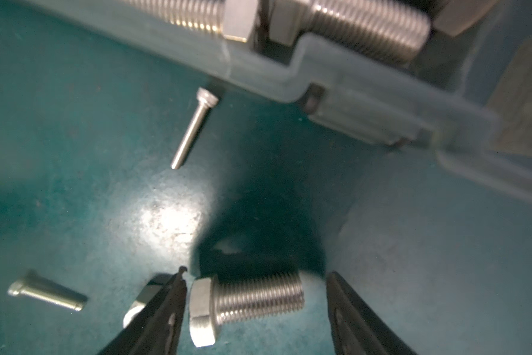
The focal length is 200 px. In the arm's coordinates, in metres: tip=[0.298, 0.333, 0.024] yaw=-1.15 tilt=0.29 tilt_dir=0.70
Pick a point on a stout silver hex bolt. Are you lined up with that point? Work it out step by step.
Stout silver hex bolt: at (247, 302)
Spot straight below the gripper: (252, 285)
Gap right in the picture ≈ -0.002 m
Gap up in the picture ≈ -0.005 m
Picture right, in the arm's axes = (cos(yaw), sin(yaw)) = (cos(-1.15), sin(-1.15)) = (0.408, -0.913)
Picture up, in the arm's axes = (-sin(yaw), cos(yaw)) = (0.913, 0.408)
Move = gap right × picture right + gap up × picture up = -0.002 × (0.408, -0.913) + (-0.005) × (0.913, 0.408) = (-0.005, 0.000) m
Goal = tip + move = (0.298, 0.333) + (-0.005, 0.000) = (0.293, 0.333) m
Distance to move = √((-0.005)² + 0.000²) = 0.005 m
Lined up (within 0.02 m)? 0.005 < 0.02, so yes
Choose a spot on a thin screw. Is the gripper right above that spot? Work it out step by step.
Thin screw: at (193, 131)
Spot straight below the gripper: (252, 285)
Gap right in the picture ≈ -0.026 m
Gap up in the picture ≈ 0.066 m
Picture right, in the arm's axes = (cos(yaw), sin(yaw)) = (cos(-1.15), sin(-1.15)) = (0.408, -0.913)
Picture up, in the arm's axes = (-sin(yaw), cos(yaw)) = (0.913, 0.408)
Move = gap right × picture right + gap up × picture up = -0.026 × (0.408, -0.913) + 0.066 × (0.913, 0.408) = (0.050, 0.051) m
Goal = tip + move = (0.298, 0.333) + (0.050, 0.051) = (0.348, 0.384) m
Distance to move = √(0.050² + 0.051²) = 0.071 m
Lined up (within 0.02 m)? 0.071 ≥ 0.02, so no
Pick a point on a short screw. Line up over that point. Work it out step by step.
Short screw: at (47, 294)
Spot straight below the gripper: (252, 285)
Gap right in the picture ≈ -0.110 m
Gap up in the picture ≈ -0.013 m
Picture right, in the arm's axes = (cos(yaw), sin(yaw)) = (cos(-1.15), sin(-1.15)) = (0.408, -0.913)
Picture up, in the arm's axes = (-sin(yaw), cos(yaw)) = (0.913, 0.408)
Move = gap right × picture right + gap up × picture up = -0.110 × (0.408, -0.913) + (-0.013) × (0.913, 0.408) = (-0.057, 0.095) m
Goal = tip + move = (0.298, 0.333) + (-0.057, 0.095) = (0.241, 0.428) m
Distance to move = √((-0.057)² + 0.095²) = 0.111 m
Lined up to begin with (within 0.02 m)? 0.111 ≥ 0.02, so no
